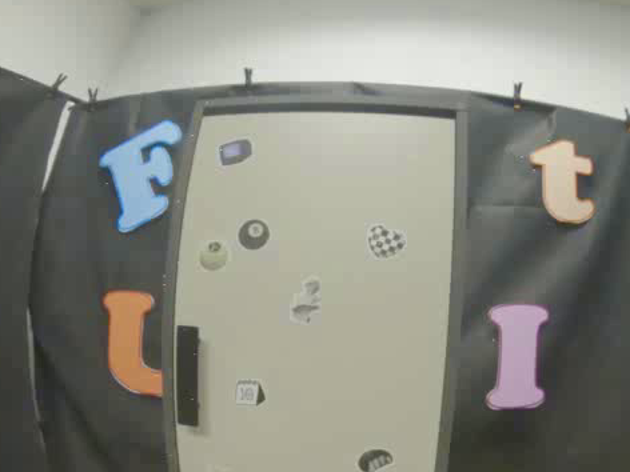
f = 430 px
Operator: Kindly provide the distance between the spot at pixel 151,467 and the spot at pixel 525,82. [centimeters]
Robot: 175.7
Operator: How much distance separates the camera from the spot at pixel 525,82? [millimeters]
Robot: 1240
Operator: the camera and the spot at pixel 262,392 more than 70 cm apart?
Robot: no
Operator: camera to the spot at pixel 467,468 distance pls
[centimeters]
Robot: 94.7
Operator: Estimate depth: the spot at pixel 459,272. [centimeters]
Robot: 53.3
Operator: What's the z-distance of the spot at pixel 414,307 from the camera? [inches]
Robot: 20.9
